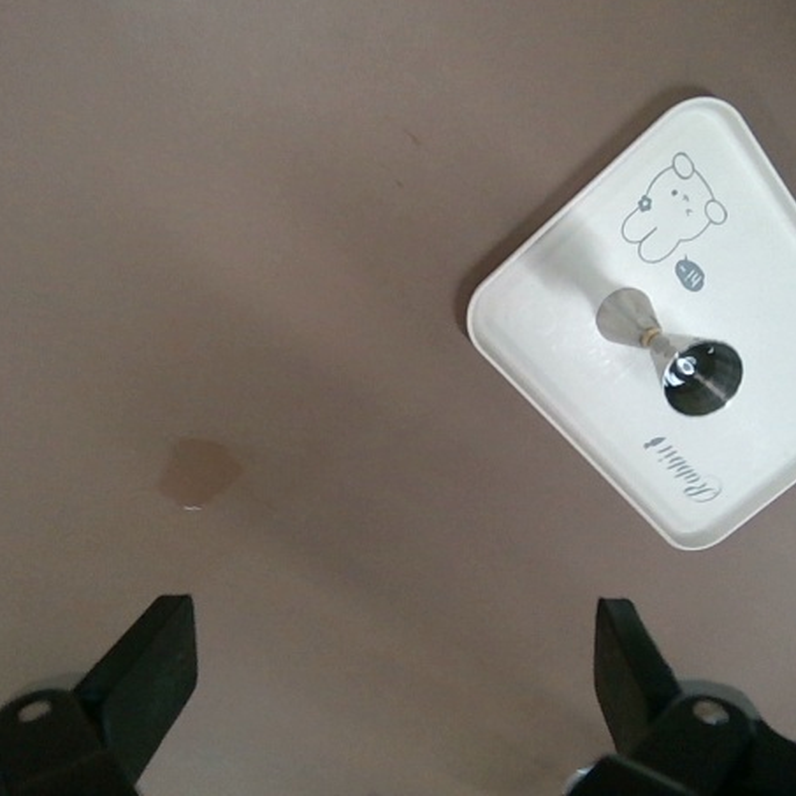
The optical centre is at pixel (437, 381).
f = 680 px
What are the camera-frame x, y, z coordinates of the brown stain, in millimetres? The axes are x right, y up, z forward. (-169, -64, 486)
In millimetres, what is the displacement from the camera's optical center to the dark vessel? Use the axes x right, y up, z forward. (142, 4, 376)
